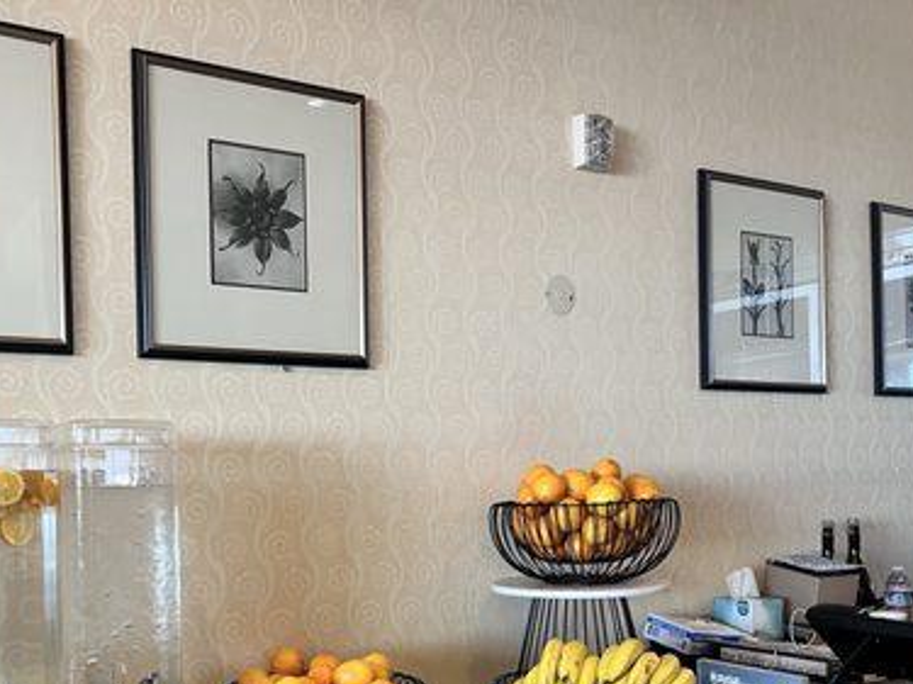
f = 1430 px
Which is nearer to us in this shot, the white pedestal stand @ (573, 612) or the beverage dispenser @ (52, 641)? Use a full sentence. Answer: Between the white pedestal stand @ (573, 612) and the beverage dispenser @ (52, 641), the one more in the foreground is the beverage dispenser.
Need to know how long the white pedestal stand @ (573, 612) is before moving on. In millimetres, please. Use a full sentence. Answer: The maximum extent of the white pedestal stand @ (573, 612) is roughly 315 mm.
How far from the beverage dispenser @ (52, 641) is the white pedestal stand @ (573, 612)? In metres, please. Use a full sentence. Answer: The direct distance between the white pedestal stand @ (573, 612) and the beverage dispenser @ (52, 641) works out to 1.087 m.
